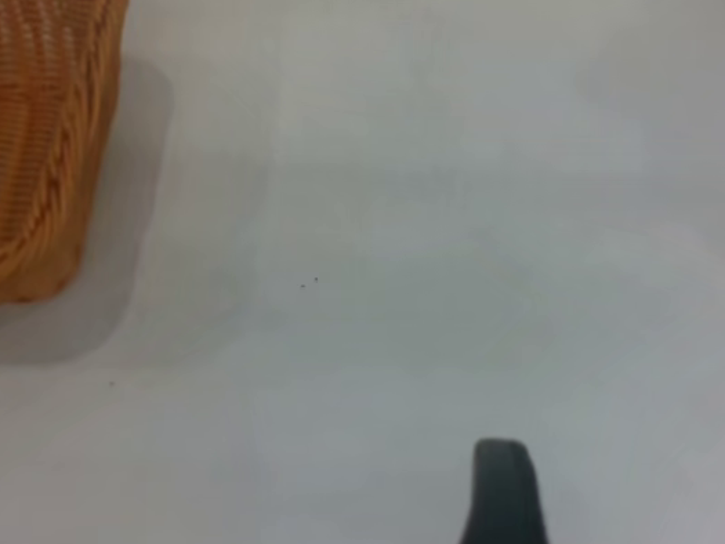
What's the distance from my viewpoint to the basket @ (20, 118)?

48.8 centimeters

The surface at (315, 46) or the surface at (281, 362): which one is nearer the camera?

The surface at (281, 362)

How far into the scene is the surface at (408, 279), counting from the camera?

45.5 centimeters

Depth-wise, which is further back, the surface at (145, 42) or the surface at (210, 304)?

The surface at (145, 42)

